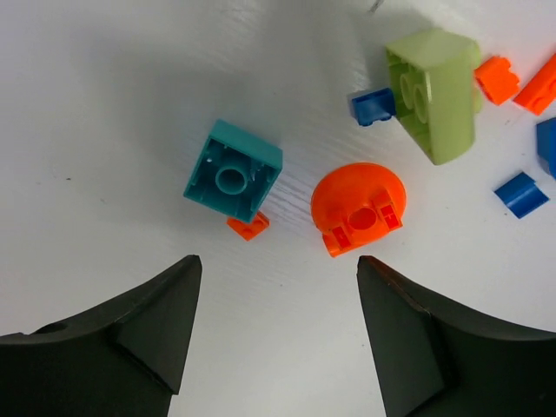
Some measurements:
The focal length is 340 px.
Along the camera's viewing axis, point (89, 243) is nineteen centimetres out.
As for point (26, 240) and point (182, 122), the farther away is point (26, 240).
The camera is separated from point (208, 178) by fifteen centimetres.
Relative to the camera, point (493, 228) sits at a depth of eighteen centimetres.
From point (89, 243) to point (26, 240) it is three centimetres.
